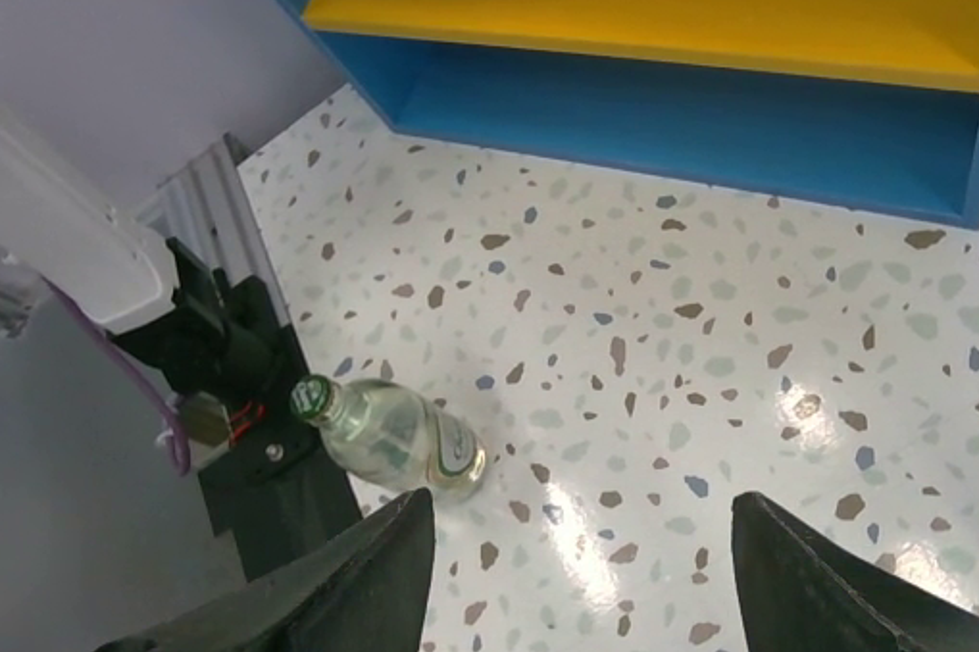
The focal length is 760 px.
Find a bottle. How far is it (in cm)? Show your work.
Pixel: (387, 435)
Edge pixels: (372, 481), (403, 386)
Size in the image = √((403 - 372)² + (481 - 386)²) = 100 px
Physical size ≈ 6.2 cm
Depth = focal length · physical size / size in the image = 760 · 6.2 / 100 = 47.1 cm
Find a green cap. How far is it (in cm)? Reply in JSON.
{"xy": [314, 391], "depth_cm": 42.0}
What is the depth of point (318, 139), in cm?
74.1
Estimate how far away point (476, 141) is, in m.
0.662
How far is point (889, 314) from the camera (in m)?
0.496
